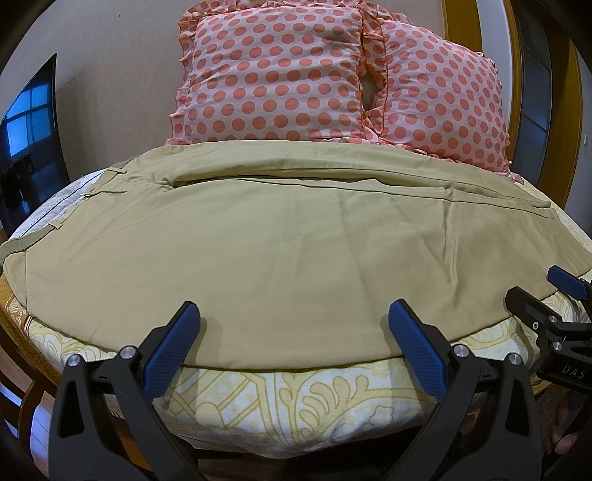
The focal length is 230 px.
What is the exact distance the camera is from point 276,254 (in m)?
0.154

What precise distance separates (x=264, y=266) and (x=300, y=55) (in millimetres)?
473

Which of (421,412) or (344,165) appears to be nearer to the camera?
(421,412)

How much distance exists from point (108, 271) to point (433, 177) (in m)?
0.384

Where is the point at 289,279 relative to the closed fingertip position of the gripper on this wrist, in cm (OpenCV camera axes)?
(-0.3, -1.2, 0.5)

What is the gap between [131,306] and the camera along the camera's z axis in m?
0.111

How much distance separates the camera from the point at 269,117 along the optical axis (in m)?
0.409

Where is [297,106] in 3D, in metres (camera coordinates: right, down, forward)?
(0.004, -0.274, 0.400)

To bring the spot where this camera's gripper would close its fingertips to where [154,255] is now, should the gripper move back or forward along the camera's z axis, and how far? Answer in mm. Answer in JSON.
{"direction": "forward", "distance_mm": 21}

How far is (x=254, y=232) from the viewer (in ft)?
0.576

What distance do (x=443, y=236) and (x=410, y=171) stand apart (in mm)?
147

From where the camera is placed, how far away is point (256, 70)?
0.372m

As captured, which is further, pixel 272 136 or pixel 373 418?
pixel 272 136

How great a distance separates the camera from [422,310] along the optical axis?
0.109m

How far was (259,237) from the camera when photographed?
170 millimetres

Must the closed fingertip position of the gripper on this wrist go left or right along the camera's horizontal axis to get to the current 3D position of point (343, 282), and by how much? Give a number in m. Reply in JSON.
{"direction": "right", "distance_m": 0.029}

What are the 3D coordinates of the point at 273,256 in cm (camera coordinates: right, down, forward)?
(-1.4, 1.0, 15.2)

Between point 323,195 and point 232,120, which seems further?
point 232,120

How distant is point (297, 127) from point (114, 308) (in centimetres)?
43.1

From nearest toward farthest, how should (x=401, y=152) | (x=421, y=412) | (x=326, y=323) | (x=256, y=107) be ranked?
(x=421, y=412)
(x=326, y=323)
(x=401, y=152)
(x=256, y=107)

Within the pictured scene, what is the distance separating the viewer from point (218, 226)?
0.599ft

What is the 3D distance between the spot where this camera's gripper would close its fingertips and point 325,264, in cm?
3.2

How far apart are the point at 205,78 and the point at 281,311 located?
20.63 inches

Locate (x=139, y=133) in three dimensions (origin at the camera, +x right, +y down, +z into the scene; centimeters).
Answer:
(-49.1, -34.1, 52.8)

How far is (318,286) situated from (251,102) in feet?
1.389

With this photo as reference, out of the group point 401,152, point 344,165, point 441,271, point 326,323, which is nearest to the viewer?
point 326,323

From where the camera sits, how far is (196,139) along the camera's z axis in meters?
0.443
